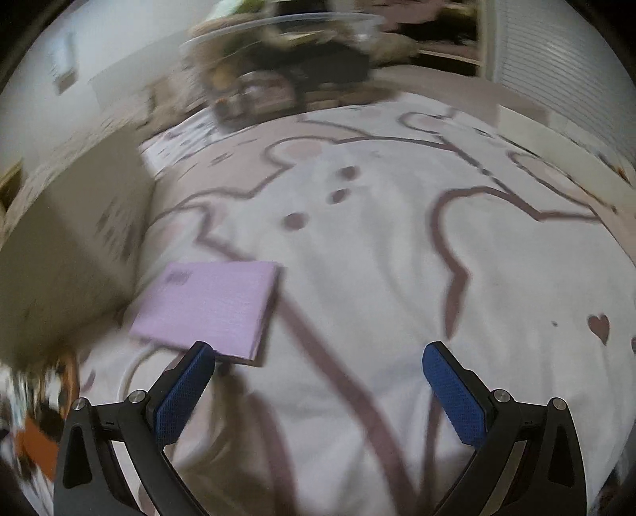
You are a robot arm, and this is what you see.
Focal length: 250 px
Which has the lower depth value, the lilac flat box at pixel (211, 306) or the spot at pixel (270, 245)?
The lilac flat box at pixel (211, 306).
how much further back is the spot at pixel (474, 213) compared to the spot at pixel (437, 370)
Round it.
3 inches.
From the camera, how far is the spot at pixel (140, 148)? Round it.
10 inches.
